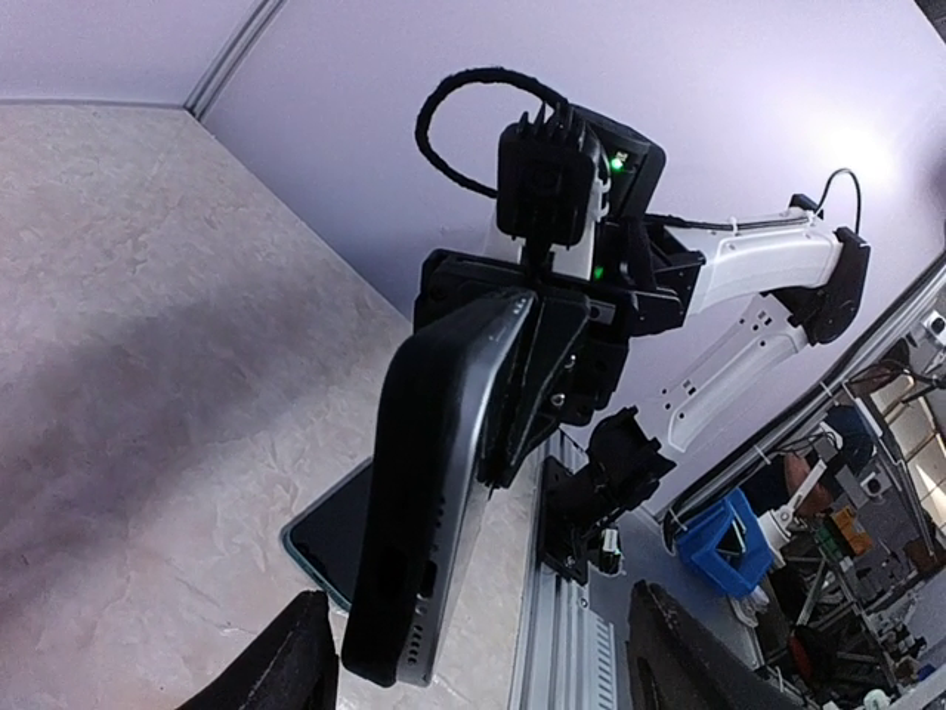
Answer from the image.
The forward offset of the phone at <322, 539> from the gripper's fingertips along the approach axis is 0.174 m.
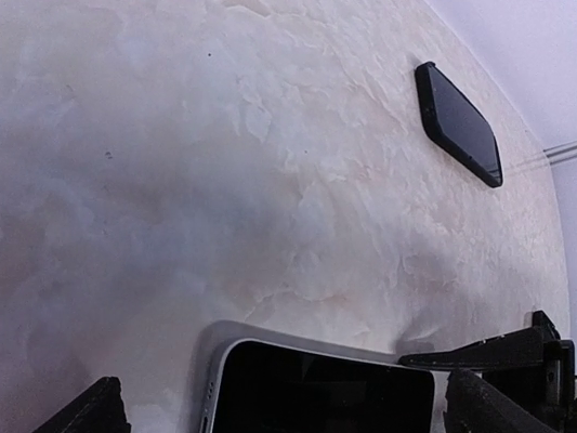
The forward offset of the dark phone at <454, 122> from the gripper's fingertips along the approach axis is 0.231 m.
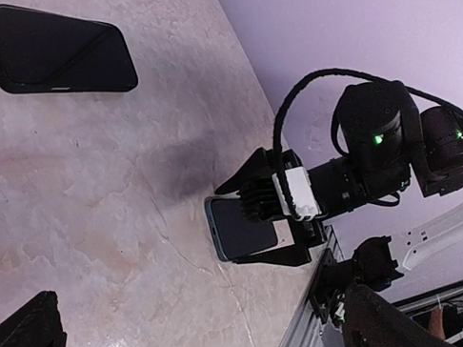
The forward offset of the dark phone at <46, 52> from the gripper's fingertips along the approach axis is 0.186 m.
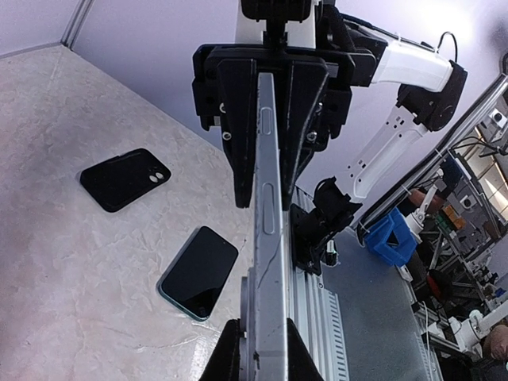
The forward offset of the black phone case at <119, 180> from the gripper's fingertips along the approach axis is 0.283 m.
